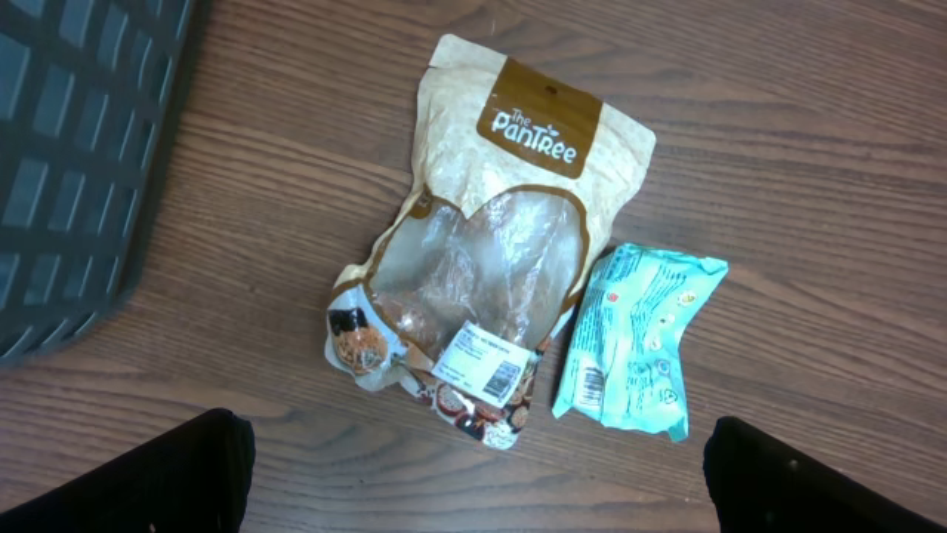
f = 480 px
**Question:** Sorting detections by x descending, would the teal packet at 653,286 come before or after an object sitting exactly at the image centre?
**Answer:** before

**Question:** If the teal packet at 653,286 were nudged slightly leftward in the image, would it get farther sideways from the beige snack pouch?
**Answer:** no

